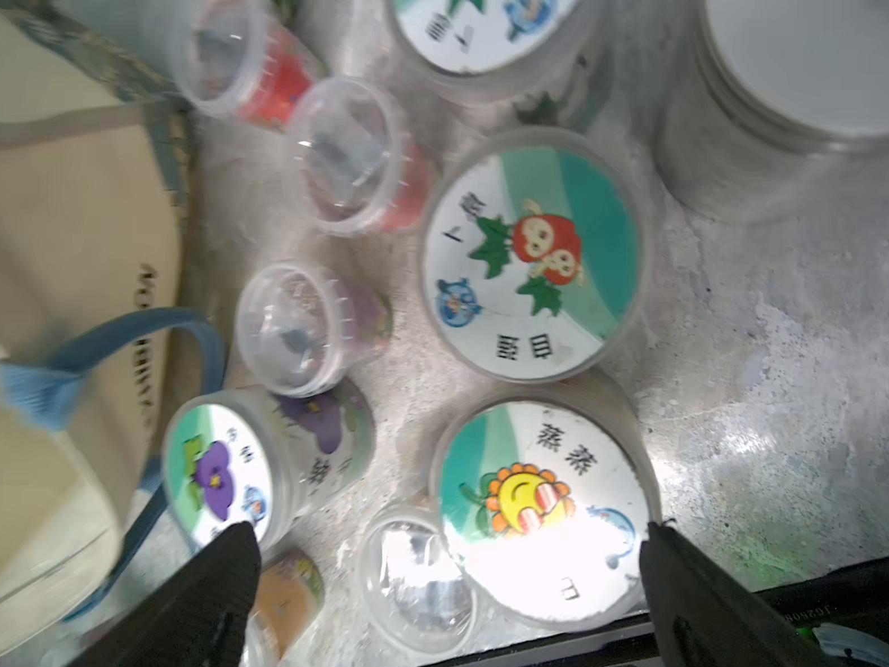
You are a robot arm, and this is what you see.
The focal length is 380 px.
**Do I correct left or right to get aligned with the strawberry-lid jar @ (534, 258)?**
right

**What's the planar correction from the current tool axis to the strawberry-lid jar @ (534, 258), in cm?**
right by 2.7 centimeters and up by 5.1 centimeters

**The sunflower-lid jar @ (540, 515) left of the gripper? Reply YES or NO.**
NO

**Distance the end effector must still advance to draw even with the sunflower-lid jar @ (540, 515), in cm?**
3.0 centimeters

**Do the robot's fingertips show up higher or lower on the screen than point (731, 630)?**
higher

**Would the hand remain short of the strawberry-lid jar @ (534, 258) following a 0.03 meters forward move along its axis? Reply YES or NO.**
YES

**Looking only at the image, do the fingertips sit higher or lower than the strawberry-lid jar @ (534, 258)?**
lower

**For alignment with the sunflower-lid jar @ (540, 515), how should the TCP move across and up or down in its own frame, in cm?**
right by 3.0 centimeters and down by 2.4 centimeters

